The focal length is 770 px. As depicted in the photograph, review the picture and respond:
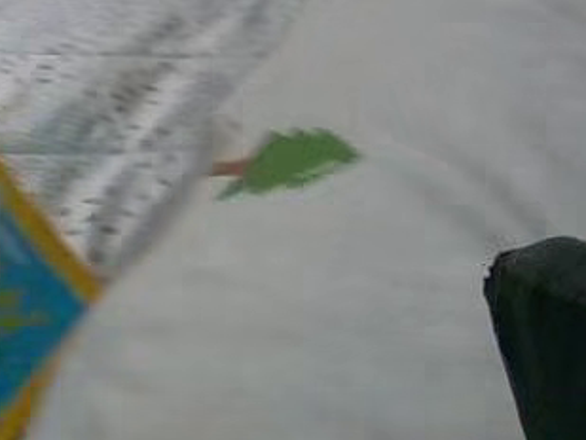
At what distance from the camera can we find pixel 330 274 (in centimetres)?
20.6

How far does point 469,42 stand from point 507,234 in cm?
9.9

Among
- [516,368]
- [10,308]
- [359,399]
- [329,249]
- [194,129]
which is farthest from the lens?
[194,129]

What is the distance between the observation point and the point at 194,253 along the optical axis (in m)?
0.23

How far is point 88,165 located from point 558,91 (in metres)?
0.26

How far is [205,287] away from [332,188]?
0.155 ft

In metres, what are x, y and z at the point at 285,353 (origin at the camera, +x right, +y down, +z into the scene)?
(-0.002, 0.033, 0.191)

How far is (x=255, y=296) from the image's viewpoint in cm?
20.6

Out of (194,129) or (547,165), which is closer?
(547,165)

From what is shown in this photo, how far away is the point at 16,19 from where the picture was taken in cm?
51.8

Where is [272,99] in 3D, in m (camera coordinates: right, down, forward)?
(-0.009, -0.046, 0.302)

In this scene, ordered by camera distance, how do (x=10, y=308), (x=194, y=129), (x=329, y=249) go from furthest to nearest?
(x=194, y=129) → (x=10, y=308) → (x=329, y=249)

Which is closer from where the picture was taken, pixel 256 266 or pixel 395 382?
pixel 395 382

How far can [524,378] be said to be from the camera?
10.2 centimetres

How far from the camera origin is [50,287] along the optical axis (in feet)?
1.08

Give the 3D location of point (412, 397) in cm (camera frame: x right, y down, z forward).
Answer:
(2.6, 3.9, 17.7)

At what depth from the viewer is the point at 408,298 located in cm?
19.5

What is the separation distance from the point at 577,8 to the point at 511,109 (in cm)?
7.3

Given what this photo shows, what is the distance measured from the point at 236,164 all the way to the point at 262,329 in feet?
0.27

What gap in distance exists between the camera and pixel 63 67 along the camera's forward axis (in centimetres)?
49.1

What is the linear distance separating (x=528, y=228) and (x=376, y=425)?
67 mm

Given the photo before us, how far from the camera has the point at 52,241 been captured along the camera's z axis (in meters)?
0.34

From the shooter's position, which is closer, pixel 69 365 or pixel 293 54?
pixel 69 365
